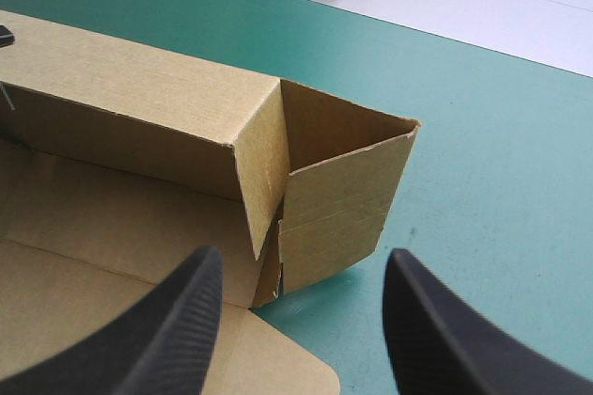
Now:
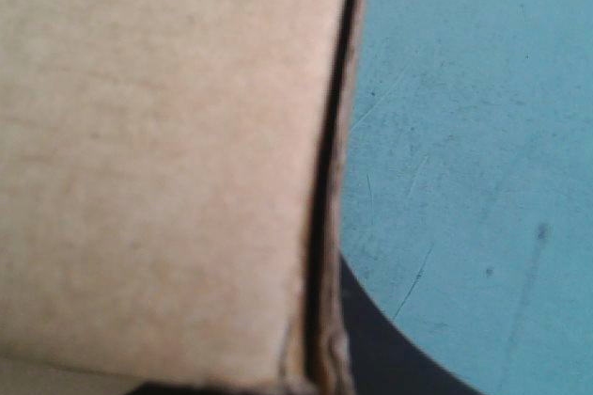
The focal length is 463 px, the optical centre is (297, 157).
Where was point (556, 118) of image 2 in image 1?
[422, 181]
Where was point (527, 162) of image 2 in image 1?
[407, 200]
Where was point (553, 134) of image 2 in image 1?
[420, 188]
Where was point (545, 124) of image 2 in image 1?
[416, 183]
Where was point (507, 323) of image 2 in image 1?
hidden
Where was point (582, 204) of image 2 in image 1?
[433, 219]
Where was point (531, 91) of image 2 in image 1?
[409, 168]
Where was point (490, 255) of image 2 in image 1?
[386, 240]
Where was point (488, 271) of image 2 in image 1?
[385, 247]
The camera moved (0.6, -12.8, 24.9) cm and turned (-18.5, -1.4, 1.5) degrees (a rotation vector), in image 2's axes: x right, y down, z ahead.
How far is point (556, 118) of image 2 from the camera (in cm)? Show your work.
Same point in image 1: (422, 181)
Lens distortion: small
Corrected for the turn = (422, 181) rotated by (18.5, 1.4, -1.5) degrees = (438, 24)
Disparity in x = 438 - 556 = -118 px
Pixels from centre = 438 - 297 = 141 px
Depth = (focal length · move right - pixels from centre · move ahead) / disparity = (463 · 0.6 - 141 · 24.9) / (-118) = (277.8 - 3510.9) / (-118) = -3233.1 / (-118) = 27.4 cm
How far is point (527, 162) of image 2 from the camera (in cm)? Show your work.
Same point in image 1: (407, 200)
Lens distortion: small
Corrected for the turn = (407, 200) rotated by (18.5, 1.4, -1.5) degrees = (421, 45)
Disparity in y = 45 - 162 = -117 px
Pixels from centre = 45 - 157 = -112 px
Depth = (focal length · move down - pixels from centre · move ahead) / disparity = (463 · (-12.8) - (-112) · 24.9) / (-117) = (-5926.4 - (-2788.8)) / (-117) = -3137.6 / (-117) = 26.8 cm
